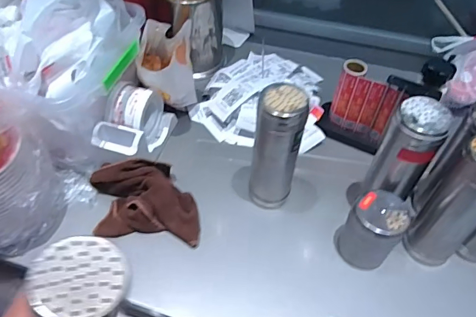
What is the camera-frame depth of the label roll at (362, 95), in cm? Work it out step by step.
Edges: (342, 66), (403, 98)
True size across the line of sight ≈ 11.4 cm
Apparent size = √((403 − 342)² + (98 − 66)²) = 69 px
Focal length ≈ 410 px
Depth = focal length × true size / apparent size = 410 × 11.4 / 69 = 67.7 cm
